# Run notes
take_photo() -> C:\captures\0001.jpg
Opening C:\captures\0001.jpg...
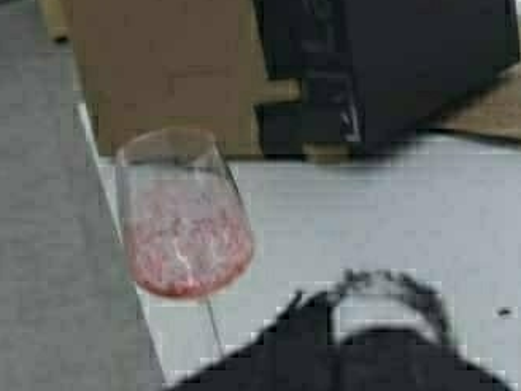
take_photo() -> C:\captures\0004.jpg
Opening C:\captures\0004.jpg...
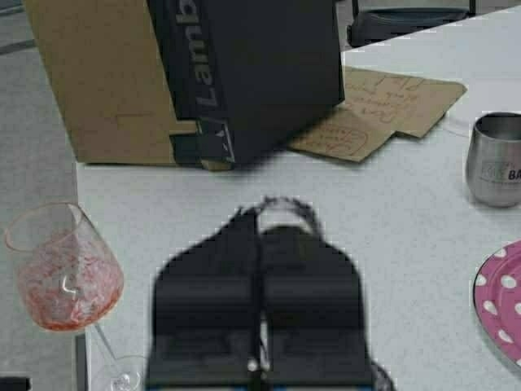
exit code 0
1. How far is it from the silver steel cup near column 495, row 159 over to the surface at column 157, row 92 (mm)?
467 millimeters
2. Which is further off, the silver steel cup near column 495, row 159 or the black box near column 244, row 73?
the black box
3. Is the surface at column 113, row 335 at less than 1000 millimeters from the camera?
yes
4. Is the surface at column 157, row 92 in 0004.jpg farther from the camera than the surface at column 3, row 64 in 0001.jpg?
no
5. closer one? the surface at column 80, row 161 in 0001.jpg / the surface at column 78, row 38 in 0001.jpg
the surface at column 78, row 38 in 0001.jpg
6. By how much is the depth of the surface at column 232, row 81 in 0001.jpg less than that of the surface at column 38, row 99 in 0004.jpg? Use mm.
2283 millimeters
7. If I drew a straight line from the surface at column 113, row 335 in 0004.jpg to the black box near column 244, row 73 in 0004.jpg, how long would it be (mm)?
373 millimeters
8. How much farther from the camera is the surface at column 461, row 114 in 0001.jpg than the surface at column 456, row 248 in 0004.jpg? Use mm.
427 millimeters
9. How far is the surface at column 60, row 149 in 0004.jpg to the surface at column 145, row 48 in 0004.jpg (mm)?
2191 millimeters
